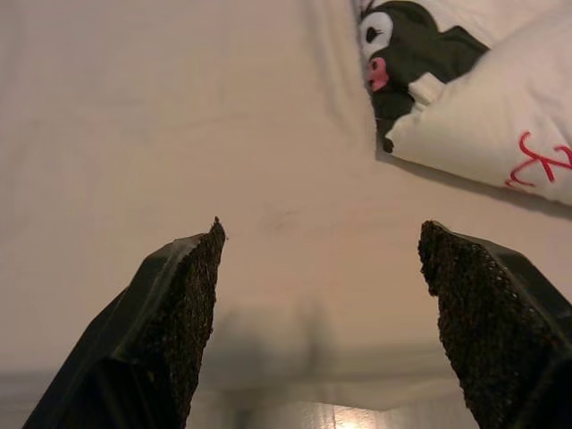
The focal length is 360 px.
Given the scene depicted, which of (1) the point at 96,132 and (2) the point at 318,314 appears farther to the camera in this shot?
(1) the point at 96,132

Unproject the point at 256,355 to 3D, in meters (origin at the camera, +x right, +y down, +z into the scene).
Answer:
(-0.025, 0.124, 0.312)

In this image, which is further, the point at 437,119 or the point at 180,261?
the point at 437,119

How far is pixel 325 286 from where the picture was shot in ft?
1.044

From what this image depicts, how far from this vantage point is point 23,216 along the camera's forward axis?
353mm

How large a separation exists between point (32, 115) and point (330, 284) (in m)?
0.381

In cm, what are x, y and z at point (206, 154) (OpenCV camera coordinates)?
(-8.3, -6.0, 38.3)

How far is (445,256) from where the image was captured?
95mm

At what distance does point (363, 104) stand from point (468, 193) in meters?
0.147

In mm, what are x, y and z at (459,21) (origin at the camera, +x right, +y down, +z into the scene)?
(184, -200, 382)

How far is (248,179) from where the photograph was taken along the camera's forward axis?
36.8 cm

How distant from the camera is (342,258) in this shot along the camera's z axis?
0.327m

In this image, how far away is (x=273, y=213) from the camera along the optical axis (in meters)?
0.350

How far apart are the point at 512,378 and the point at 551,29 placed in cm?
37.4

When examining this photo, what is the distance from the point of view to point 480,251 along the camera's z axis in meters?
0.080

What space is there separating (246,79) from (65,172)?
8.74 inches

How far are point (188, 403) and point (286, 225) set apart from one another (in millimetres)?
269

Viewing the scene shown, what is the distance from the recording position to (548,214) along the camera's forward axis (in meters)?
0.325

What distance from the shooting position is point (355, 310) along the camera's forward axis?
30.9 cm

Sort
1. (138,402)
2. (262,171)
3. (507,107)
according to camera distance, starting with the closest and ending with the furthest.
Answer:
(138,402) → (507,107) → (262,171)

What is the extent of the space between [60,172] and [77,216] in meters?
0.059

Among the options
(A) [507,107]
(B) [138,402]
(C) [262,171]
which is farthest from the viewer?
(C) [262,171]

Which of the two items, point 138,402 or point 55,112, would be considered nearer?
point 138,402
